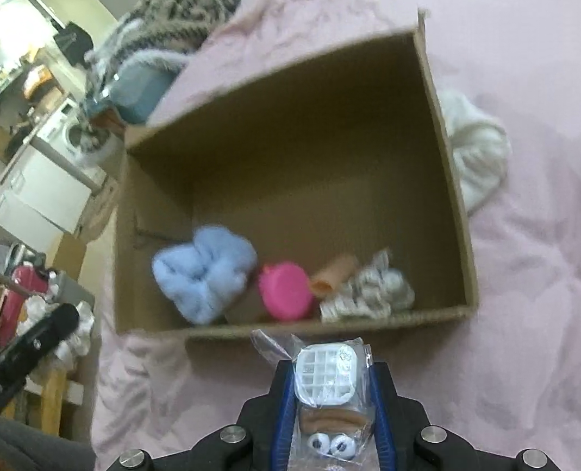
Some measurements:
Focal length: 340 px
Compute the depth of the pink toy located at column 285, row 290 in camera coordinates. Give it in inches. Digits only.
10.3
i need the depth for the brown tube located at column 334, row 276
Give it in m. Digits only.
0.236
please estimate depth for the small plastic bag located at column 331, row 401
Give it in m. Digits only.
0.091
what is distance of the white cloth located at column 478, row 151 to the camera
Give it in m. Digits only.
0.246
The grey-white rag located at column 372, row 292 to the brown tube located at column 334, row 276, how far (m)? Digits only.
0.038
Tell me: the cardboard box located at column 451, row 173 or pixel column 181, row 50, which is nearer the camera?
cardboard box located at column 451, row 173
